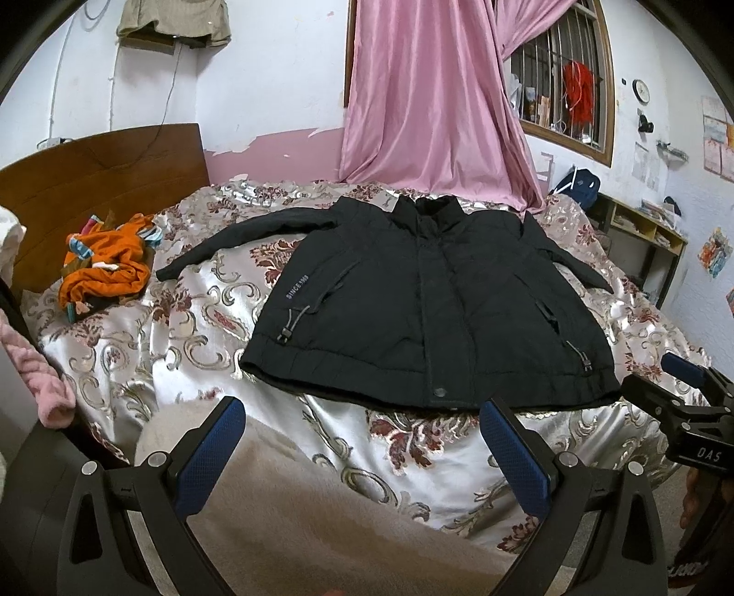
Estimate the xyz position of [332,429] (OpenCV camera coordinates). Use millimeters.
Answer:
(-32, 121, 289)

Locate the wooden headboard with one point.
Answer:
(92,179)

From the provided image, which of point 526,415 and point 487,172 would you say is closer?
point 526,415

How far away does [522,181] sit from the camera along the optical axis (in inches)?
47.86

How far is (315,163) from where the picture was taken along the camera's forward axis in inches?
54.78

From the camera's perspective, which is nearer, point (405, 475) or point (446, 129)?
point (405, 475)

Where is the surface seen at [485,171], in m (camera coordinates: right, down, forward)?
(0.642, -0.766, 1.230)

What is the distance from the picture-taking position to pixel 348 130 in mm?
1157

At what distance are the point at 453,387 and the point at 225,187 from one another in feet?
4.907

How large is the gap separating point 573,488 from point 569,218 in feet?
4.900

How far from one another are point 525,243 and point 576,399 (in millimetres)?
419

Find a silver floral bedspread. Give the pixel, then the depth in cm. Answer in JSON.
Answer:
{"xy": [184, 330], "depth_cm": 31.9}

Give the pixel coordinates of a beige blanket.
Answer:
[294,514]

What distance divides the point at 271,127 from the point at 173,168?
1.950ft

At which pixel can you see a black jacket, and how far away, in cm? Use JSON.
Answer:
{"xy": [427, 303], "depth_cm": 41.1}

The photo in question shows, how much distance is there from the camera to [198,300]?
383 millimetres

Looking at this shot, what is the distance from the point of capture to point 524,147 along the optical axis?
106.4 cm

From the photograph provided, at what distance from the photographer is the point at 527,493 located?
0.063 meters

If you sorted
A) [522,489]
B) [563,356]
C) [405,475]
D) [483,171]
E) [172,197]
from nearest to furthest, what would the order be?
[522,489] < [405,475] < [563,356] < [172,197] < [483,171]

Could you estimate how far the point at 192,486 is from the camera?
0.062 meters

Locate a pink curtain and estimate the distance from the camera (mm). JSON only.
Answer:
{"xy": [427, 101], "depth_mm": 1100}

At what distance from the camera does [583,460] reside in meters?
0.249
